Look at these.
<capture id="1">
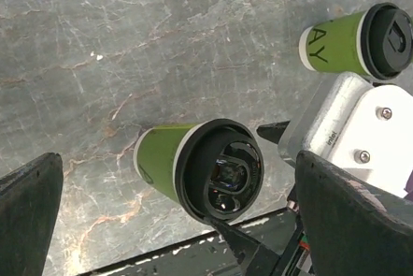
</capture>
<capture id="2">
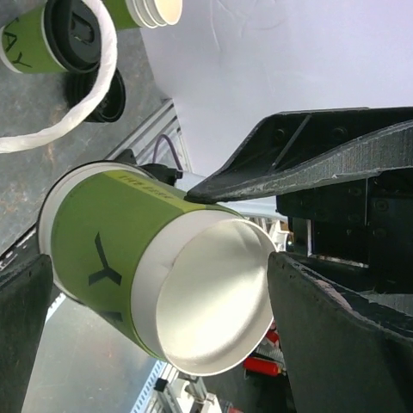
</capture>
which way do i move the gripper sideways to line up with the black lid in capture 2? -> left
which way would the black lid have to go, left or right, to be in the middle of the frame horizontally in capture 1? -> left
